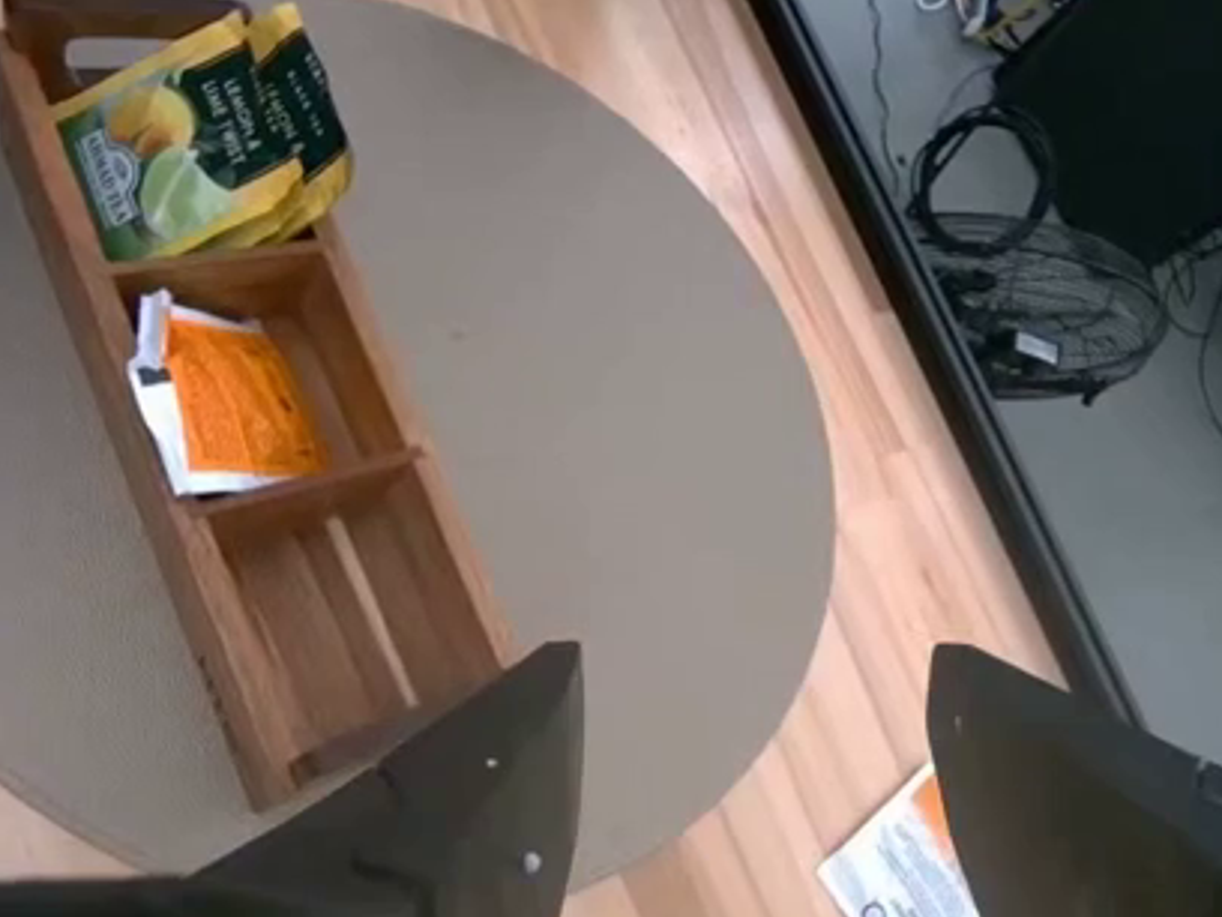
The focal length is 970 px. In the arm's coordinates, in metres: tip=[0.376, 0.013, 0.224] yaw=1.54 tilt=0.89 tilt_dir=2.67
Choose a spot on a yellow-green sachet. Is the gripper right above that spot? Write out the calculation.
Yellow-green sachet: pixel (208, 124)
Going straight down, the gripper lands at: (347, 852)
Offset right in the image ≈ -0.083 m
Offset up in the image ≈ 0.207 m
Image right, in the arm's axes = (cos(yaw), sin(yaw)) = (cos(1.54), sin(1.54)) = (0.031, 1.000)
Image up, in the arm's axes = (-sin(yaw), cos(yaw)) = (-1.000, 0.031)
Move = offset right · image right + offset up · image up = -0.083 · (0.031, 1.000) + 0.207 · (-1.000, 0.031) = (-0.210, -0.077) m
Target = tip + move = (0.376, 0.013) + (-0.210, -0.077) = (0.166, -0.064) m
Length of the move = √((-0.210)² + (-0.077)²) = 0.224 m
Lined up (within 0.02 m)? 0.224 ≥ 0.02, so no
